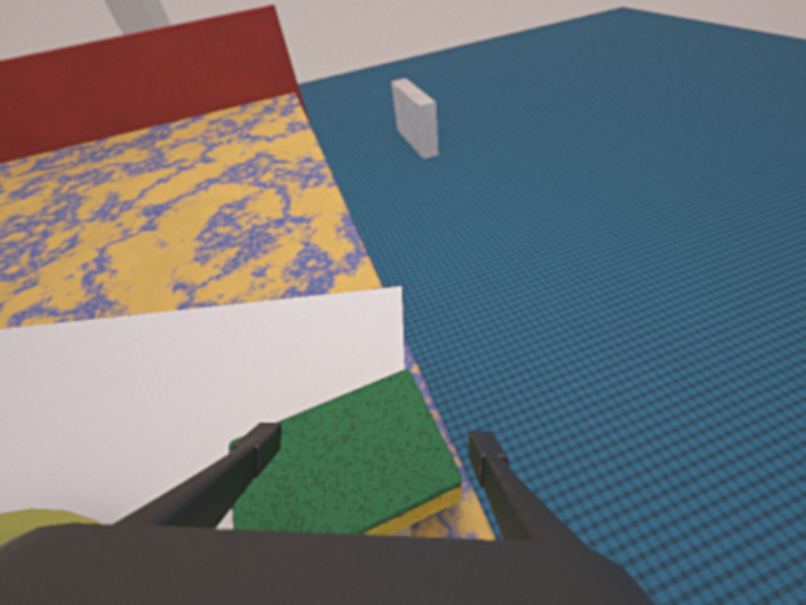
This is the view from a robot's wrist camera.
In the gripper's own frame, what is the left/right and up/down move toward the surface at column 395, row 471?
Right by 0.008m, down by 0.026m
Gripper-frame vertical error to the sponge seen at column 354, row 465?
Down by 0.025m
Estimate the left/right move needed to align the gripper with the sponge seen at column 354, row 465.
Left by 0.013m
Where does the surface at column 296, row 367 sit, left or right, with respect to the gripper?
Left
